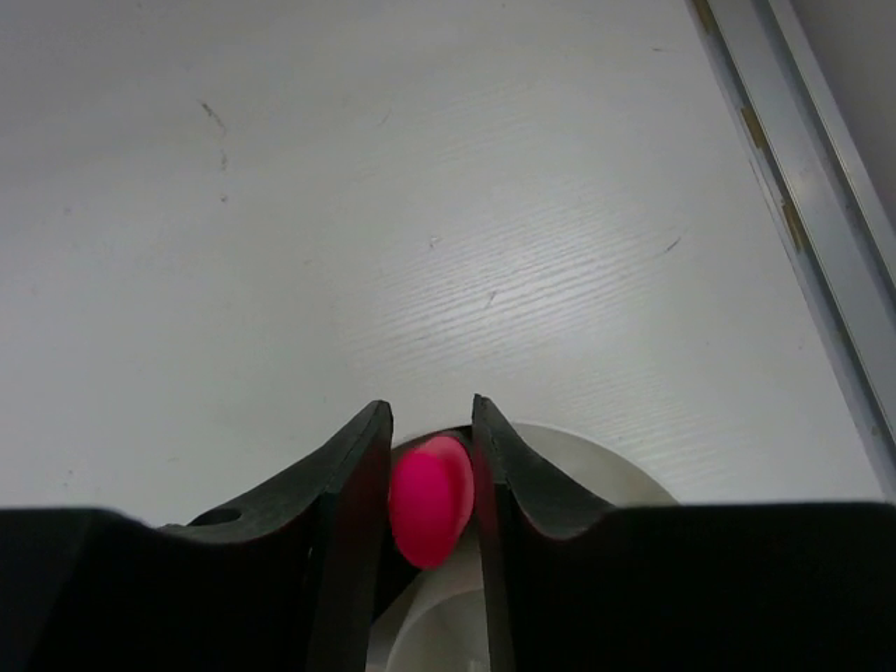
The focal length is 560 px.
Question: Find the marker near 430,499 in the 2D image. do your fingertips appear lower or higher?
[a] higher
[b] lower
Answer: [a]

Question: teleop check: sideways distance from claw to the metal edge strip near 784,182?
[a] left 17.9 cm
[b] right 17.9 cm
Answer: [b]

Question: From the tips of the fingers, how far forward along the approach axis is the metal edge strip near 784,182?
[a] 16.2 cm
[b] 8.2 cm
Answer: [a]

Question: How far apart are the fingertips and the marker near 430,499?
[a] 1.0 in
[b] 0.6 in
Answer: [a]

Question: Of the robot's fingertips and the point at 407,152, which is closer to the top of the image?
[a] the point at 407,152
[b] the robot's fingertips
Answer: [a]

